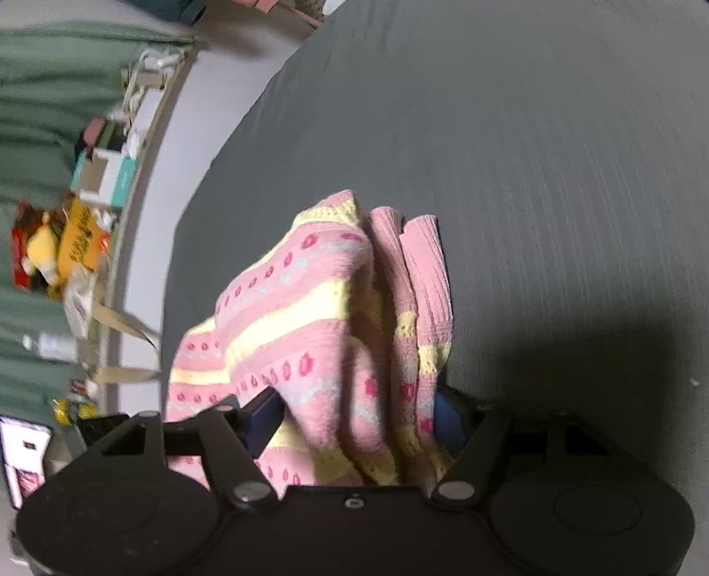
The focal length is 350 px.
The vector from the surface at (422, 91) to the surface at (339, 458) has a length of 7.4 in.
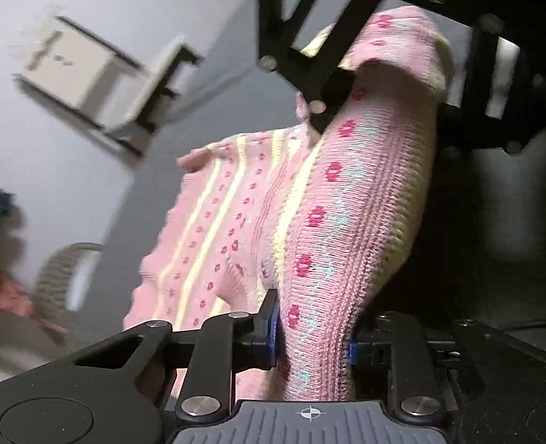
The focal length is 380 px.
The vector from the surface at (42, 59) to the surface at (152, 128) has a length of 26.7 in.
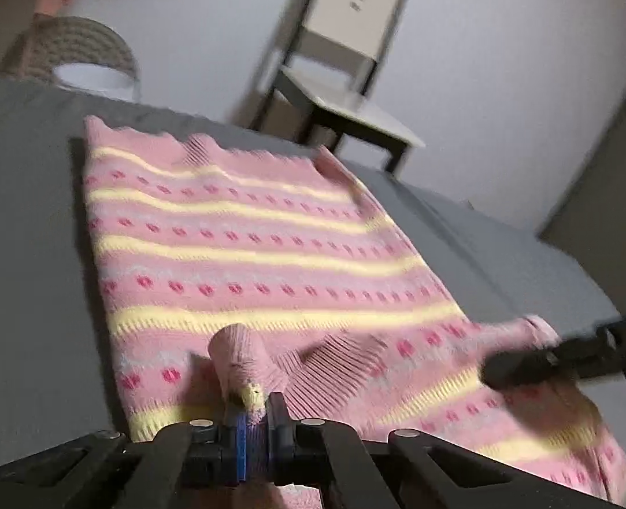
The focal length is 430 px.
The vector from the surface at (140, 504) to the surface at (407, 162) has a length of 77.2 in.
